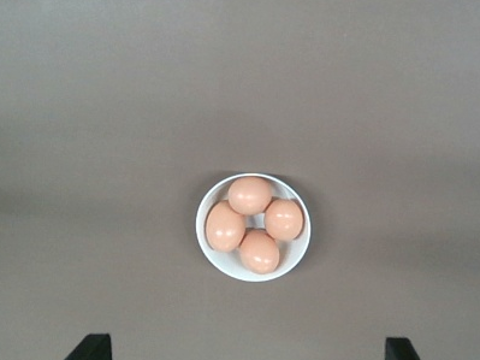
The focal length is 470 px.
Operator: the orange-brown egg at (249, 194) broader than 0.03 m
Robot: Yes.
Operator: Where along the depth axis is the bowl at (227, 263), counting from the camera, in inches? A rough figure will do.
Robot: 20 in, roughly.
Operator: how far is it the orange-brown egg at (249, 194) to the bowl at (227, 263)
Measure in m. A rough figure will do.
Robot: Somewhere around 0.09 m.
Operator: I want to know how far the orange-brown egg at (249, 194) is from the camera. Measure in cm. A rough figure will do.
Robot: Roughly 47 cm from the viewpoint.
